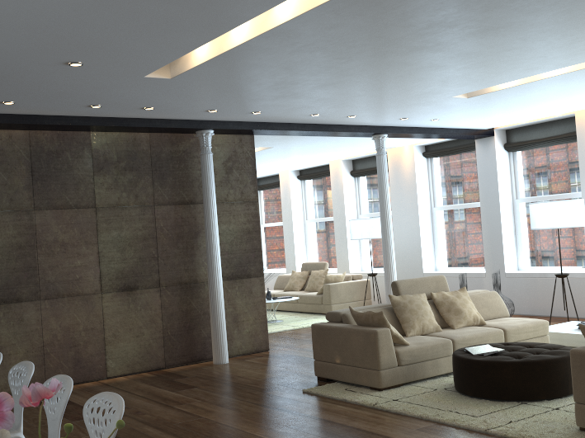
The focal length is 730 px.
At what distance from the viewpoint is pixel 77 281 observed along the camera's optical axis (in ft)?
27.1

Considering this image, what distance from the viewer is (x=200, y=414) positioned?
6.40 m

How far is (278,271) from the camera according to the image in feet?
57.6

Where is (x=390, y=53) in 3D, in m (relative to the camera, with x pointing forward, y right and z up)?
(6.26, 0.83, 1.41)

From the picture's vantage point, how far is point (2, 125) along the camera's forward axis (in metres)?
7.60

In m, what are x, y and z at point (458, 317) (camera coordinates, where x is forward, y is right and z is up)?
(7.98, 1.78, -1.07)

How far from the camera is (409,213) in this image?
44.8 feet

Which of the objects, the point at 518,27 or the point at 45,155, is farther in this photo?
the point at 45,155

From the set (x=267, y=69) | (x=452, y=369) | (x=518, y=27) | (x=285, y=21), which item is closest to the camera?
(x=285, y=21)

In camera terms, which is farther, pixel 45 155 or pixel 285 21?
pixel 45 155

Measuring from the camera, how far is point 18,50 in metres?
5.22

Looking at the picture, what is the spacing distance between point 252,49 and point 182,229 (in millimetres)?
3814

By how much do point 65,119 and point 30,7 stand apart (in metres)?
3.66

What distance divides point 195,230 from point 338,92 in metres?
2.65

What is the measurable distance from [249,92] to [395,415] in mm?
3469

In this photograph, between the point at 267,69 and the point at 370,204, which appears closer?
the point at 267,69

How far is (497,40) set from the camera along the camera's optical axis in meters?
6.15

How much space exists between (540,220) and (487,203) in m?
2.26

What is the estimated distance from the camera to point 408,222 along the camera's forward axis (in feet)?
45.0

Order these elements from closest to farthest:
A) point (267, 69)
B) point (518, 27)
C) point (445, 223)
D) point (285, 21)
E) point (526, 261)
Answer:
point (285, 21), point (518, 27), point (267, 69), point (526, 261), point (445, 223)

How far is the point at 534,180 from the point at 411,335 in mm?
5413

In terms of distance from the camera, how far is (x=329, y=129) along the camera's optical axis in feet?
32.9

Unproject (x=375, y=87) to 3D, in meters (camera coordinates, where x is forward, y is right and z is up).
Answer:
(7.69, 0.86, 1.37)
